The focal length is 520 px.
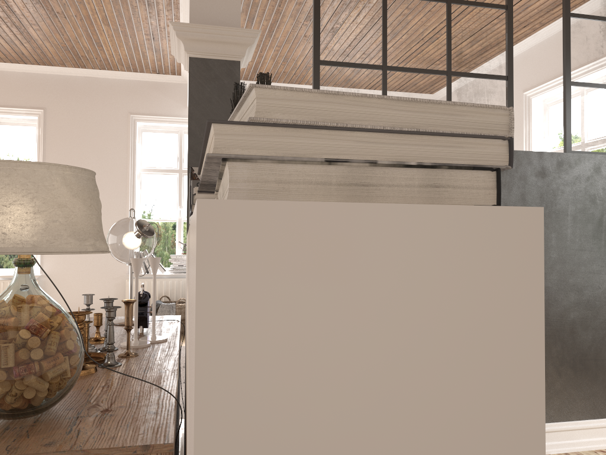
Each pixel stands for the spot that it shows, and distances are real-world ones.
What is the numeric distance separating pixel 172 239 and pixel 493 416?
6.53m

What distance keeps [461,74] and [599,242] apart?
114 centimetres

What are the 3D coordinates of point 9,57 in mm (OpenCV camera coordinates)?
(-3256, -1885, 5815)

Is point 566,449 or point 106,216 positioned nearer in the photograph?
point 566,449

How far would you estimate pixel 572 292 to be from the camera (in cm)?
272

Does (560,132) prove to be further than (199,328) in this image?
Yes

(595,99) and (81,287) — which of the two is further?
(81,287)

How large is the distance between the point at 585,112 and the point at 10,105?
19.4 feet

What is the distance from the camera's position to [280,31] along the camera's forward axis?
5.07 metres

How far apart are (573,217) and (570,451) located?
3.90ft

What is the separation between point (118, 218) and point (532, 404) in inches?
252

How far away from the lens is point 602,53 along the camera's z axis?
293cm

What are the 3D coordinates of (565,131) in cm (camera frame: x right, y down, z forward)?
(143, -52, 286)

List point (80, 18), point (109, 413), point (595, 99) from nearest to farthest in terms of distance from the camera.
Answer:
point (109, 413) < point (595, 99) < point (80, 18)

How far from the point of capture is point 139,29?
16.6 ft

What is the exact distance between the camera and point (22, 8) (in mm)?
4601

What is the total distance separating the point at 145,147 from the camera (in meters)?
6.59

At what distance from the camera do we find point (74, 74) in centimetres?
623

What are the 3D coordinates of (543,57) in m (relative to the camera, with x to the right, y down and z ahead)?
(2.32, -1.63, 5.06)

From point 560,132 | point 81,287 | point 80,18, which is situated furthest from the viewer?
point 81,287

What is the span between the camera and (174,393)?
1.06m

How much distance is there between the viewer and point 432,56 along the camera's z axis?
2697mm

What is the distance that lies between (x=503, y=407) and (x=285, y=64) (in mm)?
5997
